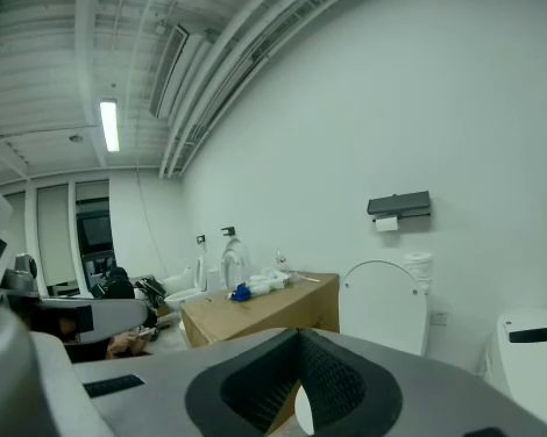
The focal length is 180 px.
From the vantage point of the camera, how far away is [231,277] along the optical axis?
153.8 cm

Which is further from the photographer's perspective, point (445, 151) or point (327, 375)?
point (445, 151)

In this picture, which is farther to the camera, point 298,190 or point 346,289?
point 298,190

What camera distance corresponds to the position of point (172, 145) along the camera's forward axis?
267.7cm

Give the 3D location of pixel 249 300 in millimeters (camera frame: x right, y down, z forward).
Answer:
(-138, 438, 888)

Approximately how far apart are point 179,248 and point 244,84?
10.985 feet

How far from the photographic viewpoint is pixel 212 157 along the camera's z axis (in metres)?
2.357

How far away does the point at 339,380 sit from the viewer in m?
0.056

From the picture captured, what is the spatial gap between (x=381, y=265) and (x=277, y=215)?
3.127ft

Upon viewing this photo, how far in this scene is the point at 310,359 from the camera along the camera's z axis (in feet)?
0.258

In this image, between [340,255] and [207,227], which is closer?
[340,255]

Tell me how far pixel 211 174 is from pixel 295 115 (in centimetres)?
160.5

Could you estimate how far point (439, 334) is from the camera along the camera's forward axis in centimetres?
53.0

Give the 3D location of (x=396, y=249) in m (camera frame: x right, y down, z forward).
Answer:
(0.608, 0.141, 0.738)

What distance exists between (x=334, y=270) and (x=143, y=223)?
12.636 ft

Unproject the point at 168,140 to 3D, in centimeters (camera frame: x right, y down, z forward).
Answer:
(-160.7, -121.3, 248.1)

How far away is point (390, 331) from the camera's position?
48.3 centimetres

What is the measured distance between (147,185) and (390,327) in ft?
14.701

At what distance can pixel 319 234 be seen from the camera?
111.0 centimetres

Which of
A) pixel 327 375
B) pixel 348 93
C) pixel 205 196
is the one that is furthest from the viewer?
pixel 205 196

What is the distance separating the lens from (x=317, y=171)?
108.4 cm

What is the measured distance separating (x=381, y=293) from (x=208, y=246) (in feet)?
9.012

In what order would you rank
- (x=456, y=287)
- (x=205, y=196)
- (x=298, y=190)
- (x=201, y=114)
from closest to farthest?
(x=456, y=287)
(x=298, y=190)
(x=201, y=114)
(x=205, y=196)
